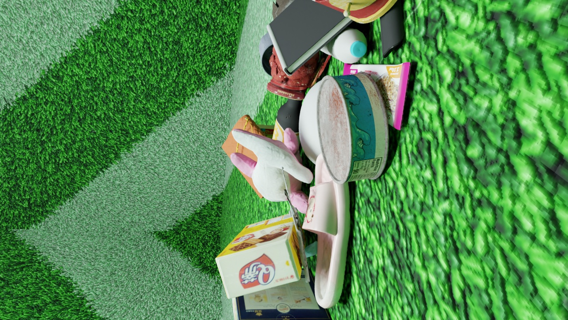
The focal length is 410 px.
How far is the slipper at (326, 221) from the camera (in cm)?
58.9
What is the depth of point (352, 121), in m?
0.47
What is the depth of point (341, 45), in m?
0.54
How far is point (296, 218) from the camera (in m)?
0.60
